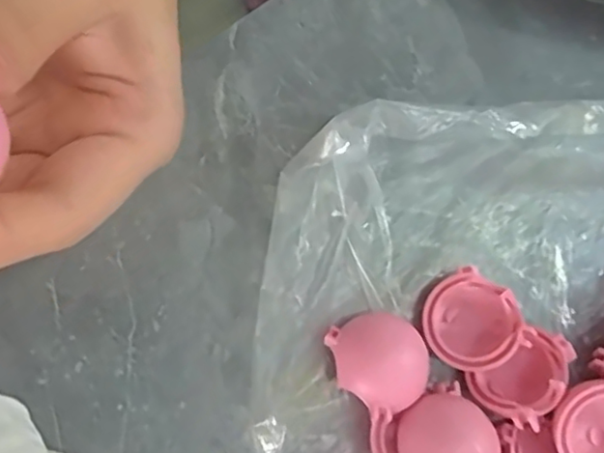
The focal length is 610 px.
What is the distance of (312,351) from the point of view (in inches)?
7.87

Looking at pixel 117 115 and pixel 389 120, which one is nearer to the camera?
pixel 117 115

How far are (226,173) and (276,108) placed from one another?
2.9cm

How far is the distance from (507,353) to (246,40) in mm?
133

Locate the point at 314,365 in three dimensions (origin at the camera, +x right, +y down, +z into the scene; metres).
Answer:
(0.004, 0.043, 0.200)

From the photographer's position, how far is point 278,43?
21.6 cm

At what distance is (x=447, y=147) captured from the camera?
0.207 metres

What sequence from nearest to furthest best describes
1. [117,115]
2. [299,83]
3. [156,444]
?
[117,115]
[156,444]
[299,83]

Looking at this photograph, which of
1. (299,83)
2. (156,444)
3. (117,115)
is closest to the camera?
(117,115)

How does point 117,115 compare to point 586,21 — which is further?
point 586,21

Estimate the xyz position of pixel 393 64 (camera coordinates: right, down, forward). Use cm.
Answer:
(3.3, -6.0, 21.8)

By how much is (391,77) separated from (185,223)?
0.090 m

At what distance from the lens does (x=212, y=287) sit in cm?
20.2

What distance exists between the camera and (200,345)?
19.9 cm

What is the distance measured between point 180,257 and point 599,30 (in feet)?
0.577

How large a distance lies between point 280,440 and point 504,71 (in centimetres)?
14.9

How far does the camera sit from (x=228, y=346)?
0.200 metres

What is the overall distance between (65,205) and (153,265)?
0.230ft

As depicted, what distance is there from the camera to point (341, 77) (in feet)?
0.708

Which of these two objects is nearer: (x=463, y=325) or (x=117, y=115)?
(x=117, y=115)

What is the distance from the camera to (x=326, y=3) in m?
0.220

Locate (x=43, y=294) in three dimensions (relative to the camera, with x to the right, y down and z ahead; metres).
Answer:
(-0.082, 0.020, 0.195)

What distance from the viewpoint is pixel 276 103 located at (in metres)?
0.213
